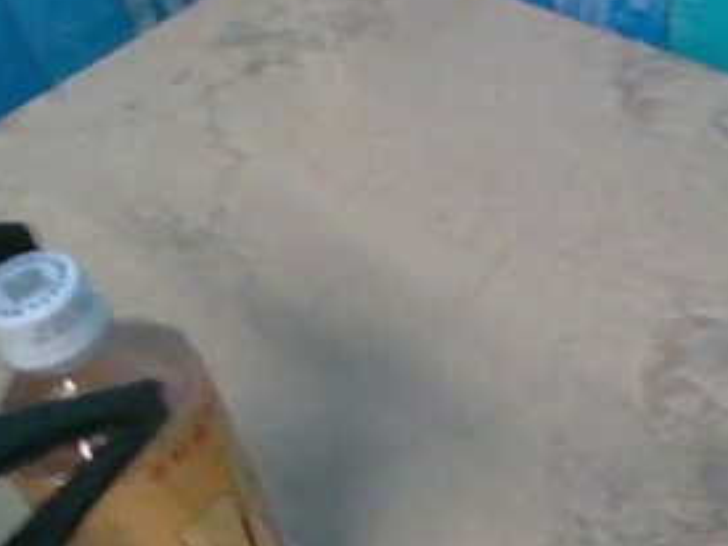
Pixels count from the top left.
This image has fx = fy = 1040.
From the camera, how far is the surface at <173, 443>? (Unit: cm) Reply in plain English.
The range from the camera to the surface at <173, 443> is 30.9 cm.

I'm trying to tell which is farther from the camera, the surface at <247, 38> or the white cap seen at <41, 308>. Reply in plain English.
Of the surface at <247, 38> and the white cap seen at <41, 308>, the one sitting further away is the surface at <247, 38>.

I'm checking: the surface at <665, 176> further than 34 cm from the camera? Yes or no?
Yes

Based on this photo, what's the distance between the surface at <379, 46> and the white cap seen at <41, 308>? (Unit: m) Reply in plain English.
As the crow flies, the surface at <379, 46> to the white cap seen at <41, 308> is 0.455 m.

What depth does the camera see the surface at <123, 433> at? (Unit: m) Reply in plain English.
Along the camera's viewing axis, the surface at <123, 433> is 0.285 m out.

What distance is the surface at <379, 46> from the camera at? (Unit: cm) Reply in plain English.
The distance between the lens and the surface at <379, 46> is 70.5 cm.

